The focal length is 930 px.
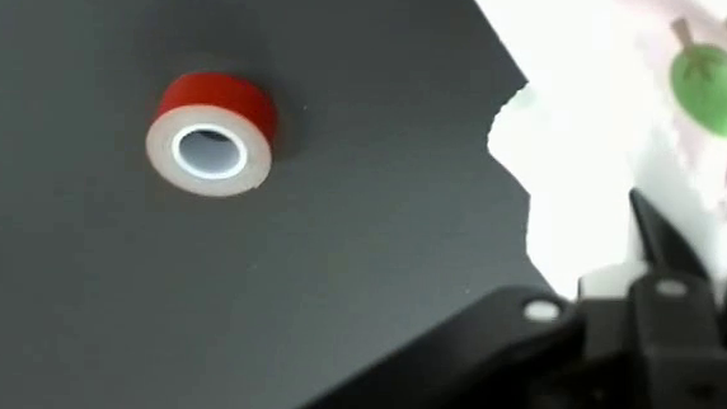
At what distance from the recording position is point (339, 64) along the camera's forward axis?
1.326 ft

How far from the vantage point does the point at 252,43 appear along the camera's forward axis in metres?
0.400

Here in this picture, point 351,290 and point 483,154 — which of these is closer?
point 483,154

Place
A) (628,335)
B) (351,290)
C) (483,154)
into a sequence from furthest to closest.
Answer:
1. (351,290)
2. (483,154)
3. (628,335)

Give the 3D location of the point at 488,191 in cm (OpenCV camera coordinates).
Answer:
(6.1, -0.6, 45.1)

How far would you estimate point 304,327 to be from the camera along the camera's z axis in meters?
0.533

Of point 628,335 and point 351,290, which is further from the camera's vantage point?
point 351,290

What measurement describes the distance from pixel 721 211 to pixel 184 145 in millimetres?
304

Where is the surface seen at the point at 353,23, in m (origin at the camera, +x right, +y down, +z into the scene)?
(-0.004, -0.075, 0.389)

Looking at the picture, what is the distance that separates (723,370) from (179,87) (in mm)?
339

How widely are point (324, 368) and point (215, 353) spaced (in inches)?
2.43

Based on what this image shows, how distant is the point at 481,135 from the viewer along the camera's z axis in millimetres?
427

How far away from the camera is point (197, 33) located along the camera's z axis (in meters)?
0.399

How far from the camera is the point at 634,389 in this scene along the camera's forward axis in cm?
11.0

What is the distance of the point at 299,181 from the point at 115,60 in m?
0.099

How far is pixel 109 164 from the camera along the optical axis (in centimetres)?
45.4

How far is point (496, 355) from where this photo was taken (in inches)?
4.34

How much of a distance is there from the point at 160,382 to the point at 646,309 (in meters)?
0.488

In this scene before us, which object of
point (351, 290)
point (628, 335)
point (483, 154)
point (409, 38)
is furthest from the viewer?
point (351, 290)

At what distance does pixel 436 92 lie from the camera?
0.411 metres

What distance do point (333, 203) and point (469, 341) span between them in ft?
1.152

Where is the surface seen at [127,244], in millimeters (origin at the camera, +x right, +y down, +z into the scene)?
(-114, 19, 491)
